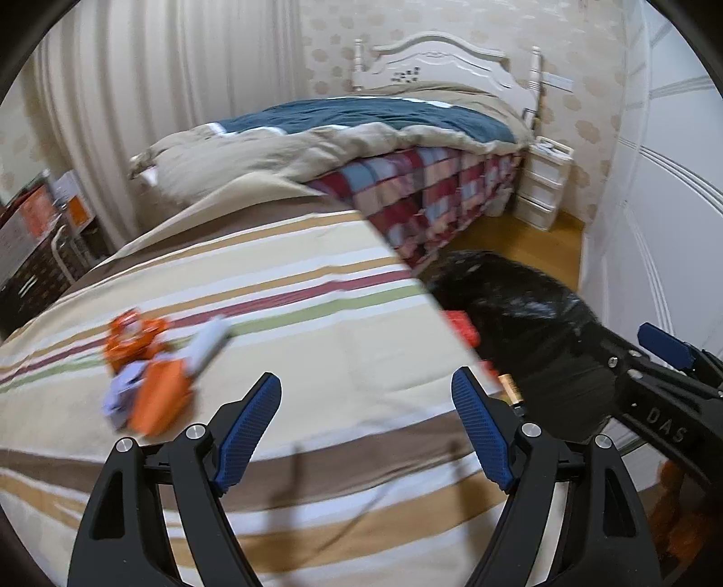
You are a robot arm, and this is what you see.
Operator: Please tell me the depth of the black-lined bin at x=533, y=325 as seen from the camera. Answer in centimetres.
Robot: Depth: 33.3 centimetres.
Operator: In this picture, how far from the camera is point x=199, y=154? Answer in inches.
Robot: About 17.7 inches.
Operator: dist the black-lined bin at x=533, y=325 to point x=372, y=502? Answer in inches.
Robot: About 13.0 inches, straight-line.
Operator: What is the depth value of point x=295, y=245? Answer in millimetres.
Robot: I'd say 256 millimetres.
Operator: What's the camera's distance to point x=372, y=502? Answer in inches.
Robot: Roughly 4.3 inches from the viewpoint.
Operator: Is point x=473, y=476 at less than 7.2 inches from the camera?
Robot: yes
